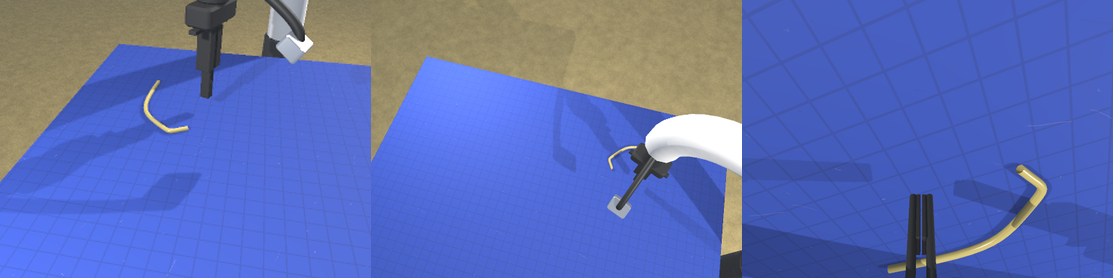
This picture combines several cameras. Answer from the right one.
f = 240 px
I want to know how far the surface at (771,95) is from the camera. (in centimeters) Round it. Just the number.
14

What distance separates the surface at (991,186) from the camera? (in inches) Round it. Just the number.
7

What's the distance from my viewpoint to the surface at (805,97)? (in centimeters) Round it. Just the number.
14

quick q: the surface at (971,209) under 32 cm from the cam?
Yes

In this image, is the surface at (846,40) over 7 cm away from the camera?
Yes

